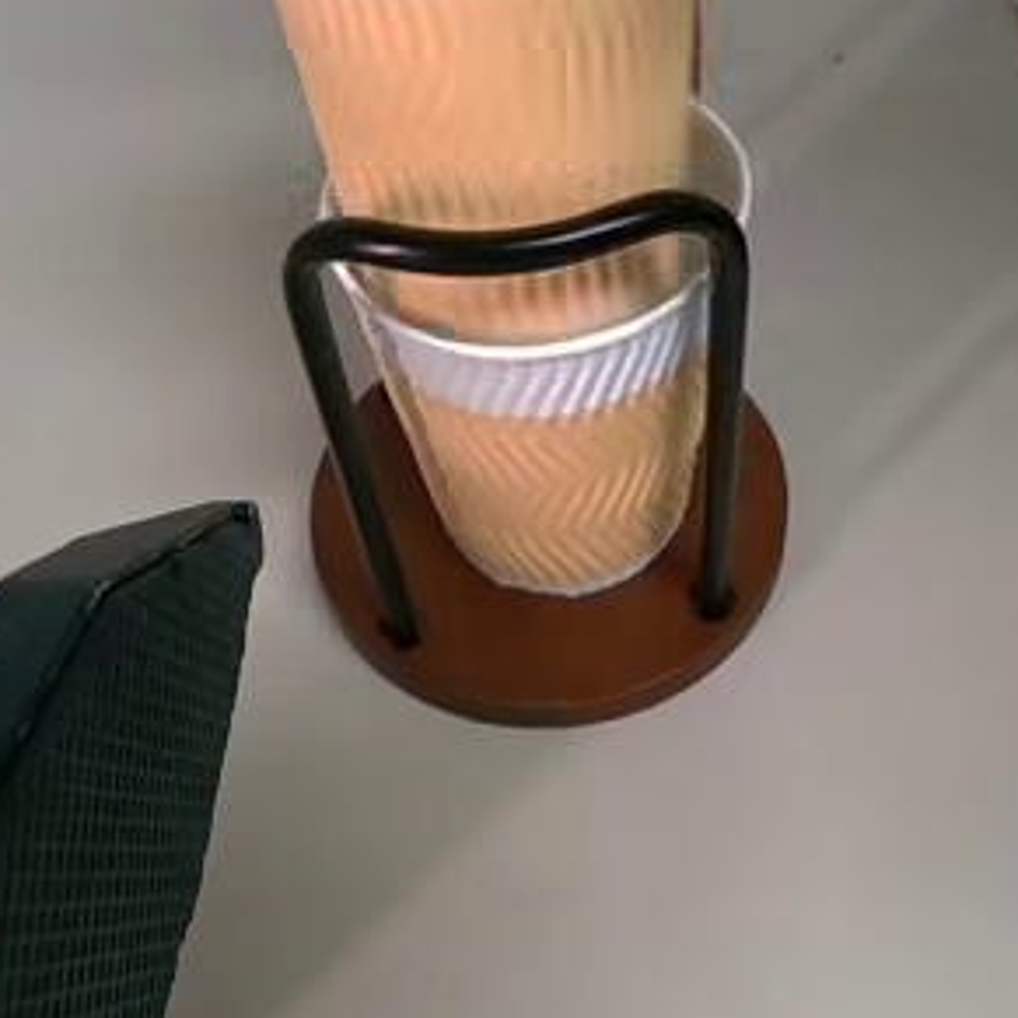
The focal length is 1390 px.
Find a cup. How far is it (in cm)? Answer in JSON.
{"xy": [554, 449], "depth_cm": 23.4}
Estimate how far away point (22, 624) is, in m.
0.074
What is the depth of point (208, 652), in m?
0.092
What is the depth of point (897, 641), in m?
0.281
